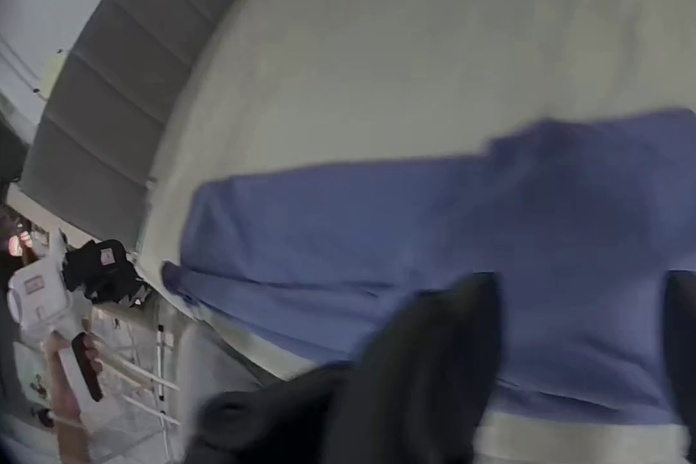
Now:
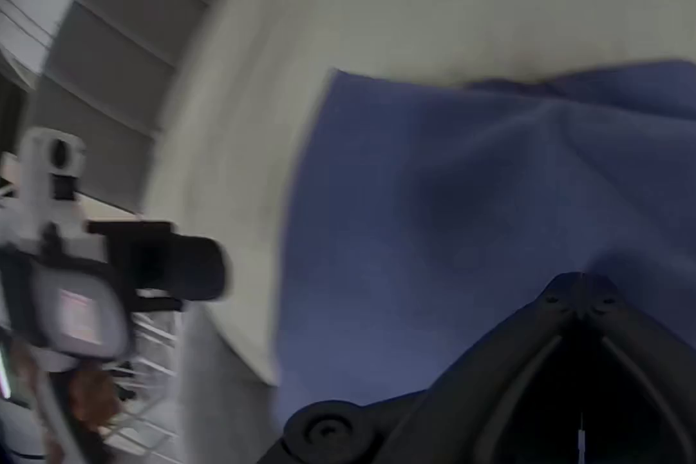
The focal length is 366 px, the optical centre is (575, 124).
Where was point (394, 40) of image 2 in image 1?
[333, 117]
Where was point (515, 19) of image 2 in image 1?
[402, 106]
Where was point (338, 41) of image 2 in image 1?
[297, 115]
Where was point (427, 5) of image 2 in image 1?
[353, 93]
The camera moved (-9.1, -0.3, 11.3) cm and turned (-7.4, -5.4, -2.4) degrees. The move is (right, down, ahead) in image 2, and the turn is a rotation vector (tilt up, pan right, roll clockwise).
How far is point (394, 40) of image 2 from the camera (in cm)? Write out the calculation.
Match in image 1: (333, 117)
Lens distortion: too large to triangulate
Depth by eye ≈ 22.3 cm
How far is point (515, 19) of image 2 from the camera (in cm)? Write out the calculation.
Match in image 1: (402, 106)
Lens distortion: too large to triangulate
Depth by eye ≈ 20.1 cm
